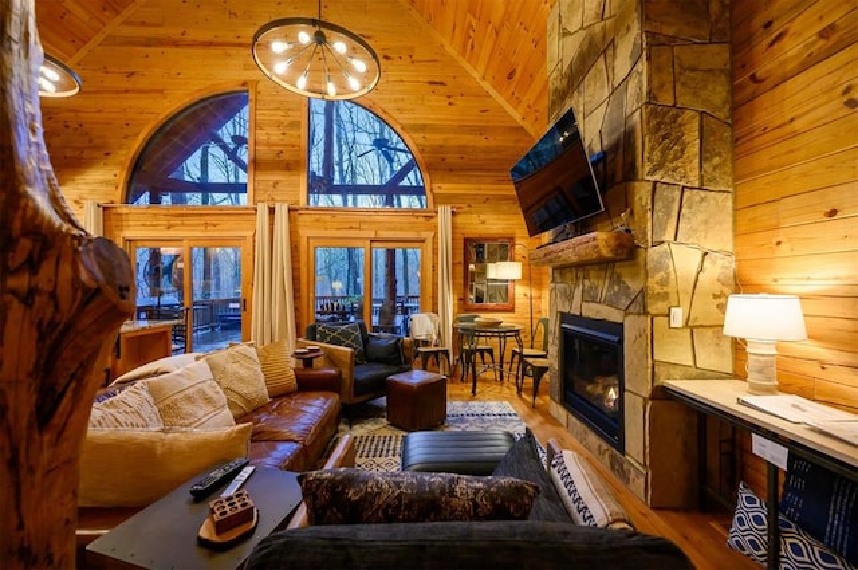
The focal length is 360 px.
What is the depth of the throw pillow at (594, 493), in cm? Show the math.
Opposite edges: (557, 450), (616, 528)
Physical size across the line of sight ≈ 30.5 cm
Size in the image = sqrt((616 - 557)^2 + (528 - 450)^2) = 98 px
Depth = focal length * physical size / size in the image = 360 * 30.5 / 98 = 112.0 cm
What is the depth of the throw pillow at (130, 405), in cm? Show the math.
Opposite edges: (89, 421), (162, 422)
Physical size across the line of sight ≈ 31.6 cm
Size in the image = sqrt((162 - 89)^2 + (422 - 421)^2) = 73 px
Depth = focal length * physical size / size in the image = 360 * 31.6 / 73 = 155.8 cm
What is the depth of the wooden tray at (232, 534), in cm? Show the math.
Opposite edges: (196, 533), (258, 523)
Physical size across the line of sight ≈ 17.9 cm
Size in the image = sqrt((258 - 196)^2 + (533 - 523)^2) = 63 px
Depth = focal length * physical size / size in the image = 360 * 17.9 / 63 = 102.3 cm
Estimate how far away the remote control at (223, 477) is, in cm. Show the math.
Opposite edges: (191, 495), (247, 458)
Physical size across the line of sight ≈ 23.5 cm
Size in the image = sqrt((247 - 191)^2 + (495 - 458)^2) = 67 px
Depth = focal length * physical size / size in the image = 360 * 23.5 / 67 = 126.3 cm
